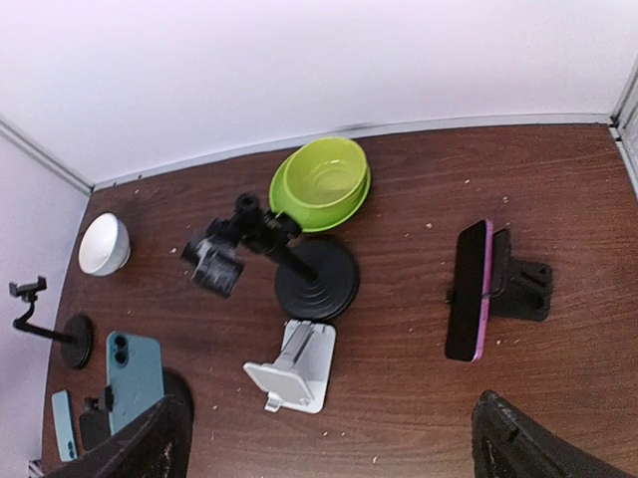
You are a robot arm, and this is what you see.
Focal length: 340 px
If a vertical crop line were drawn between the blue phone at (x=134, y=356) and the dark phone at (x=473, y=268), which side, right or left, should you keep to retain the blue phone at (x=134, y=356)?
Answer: left
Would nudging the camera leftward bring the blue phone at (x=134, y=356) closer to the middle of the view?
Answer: yes
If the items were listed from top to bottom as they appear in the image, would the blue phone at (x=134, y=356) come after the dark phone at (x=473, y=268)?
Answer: yes
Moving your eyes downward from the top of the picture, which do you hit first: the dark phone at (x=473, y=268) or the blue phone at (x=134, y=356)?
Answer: the dark phone
